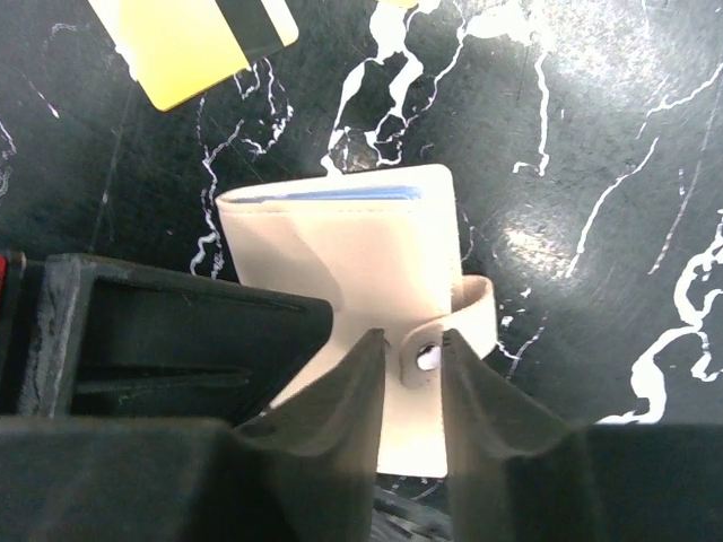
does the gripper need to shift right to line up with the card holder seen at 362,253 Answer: no
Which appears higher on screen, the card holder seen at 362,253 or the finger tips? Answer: In the shot, the card holder seen at 362,253 appears higher than the finger tips.
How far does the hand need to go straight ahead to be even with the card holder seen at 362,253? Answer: 2.2 centimetres ahead.
